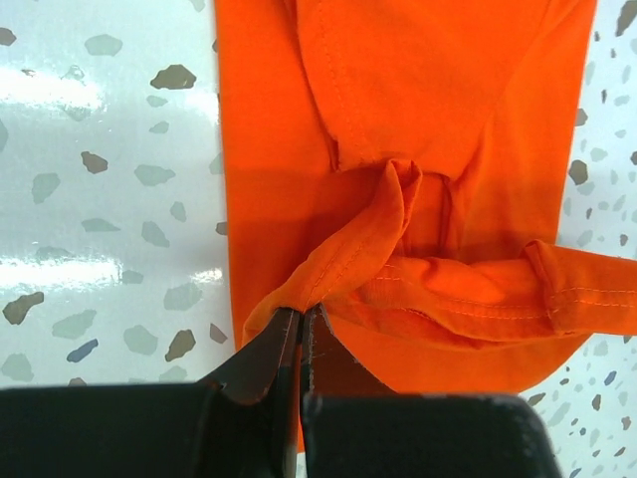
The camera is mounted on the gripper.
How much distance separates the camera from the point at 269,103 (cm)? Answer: About 18.5 cm.
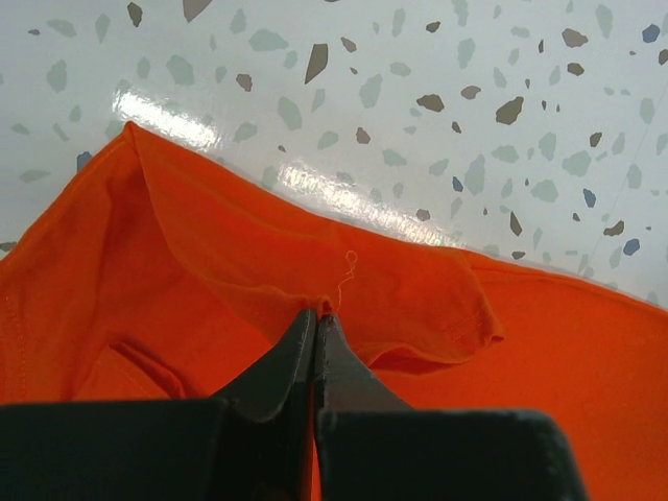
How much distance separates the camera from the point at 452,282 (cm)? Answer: About 26.3 cm.
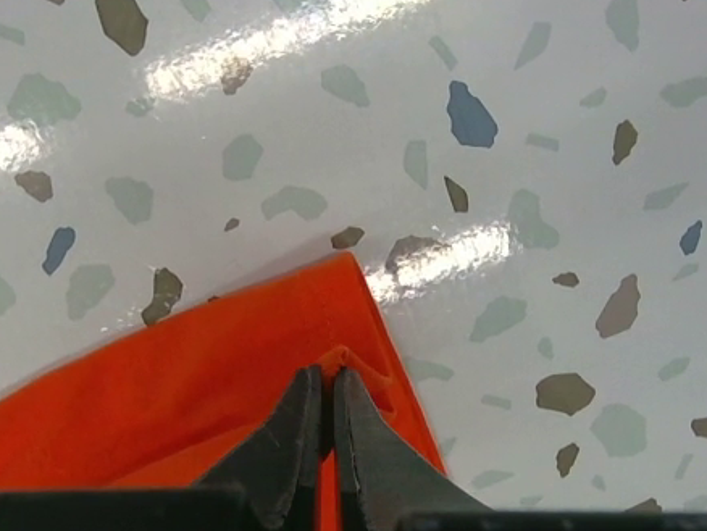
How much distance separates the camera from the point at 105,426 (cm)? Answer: About 19.9 cm.
